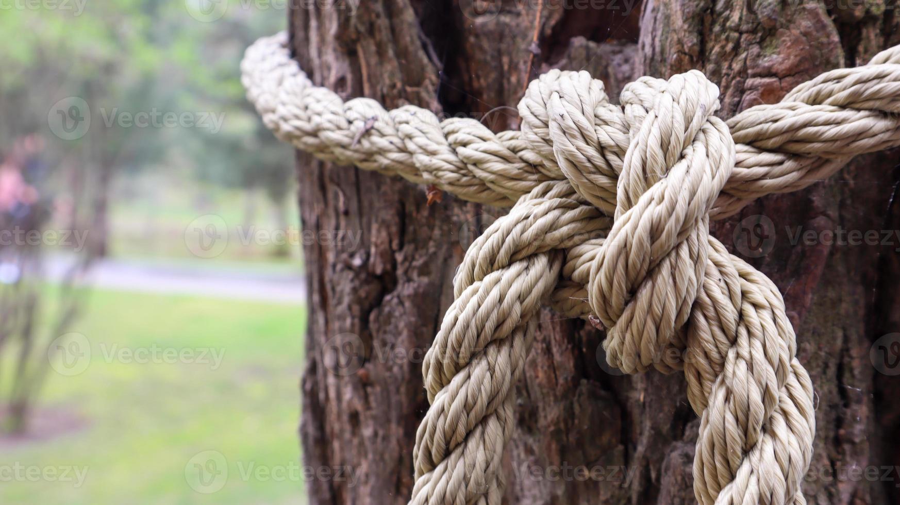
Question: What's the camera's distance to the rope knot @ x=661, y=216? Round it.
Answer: 30 cm.

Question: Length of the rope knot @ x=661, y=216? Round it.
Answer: 12 cm.

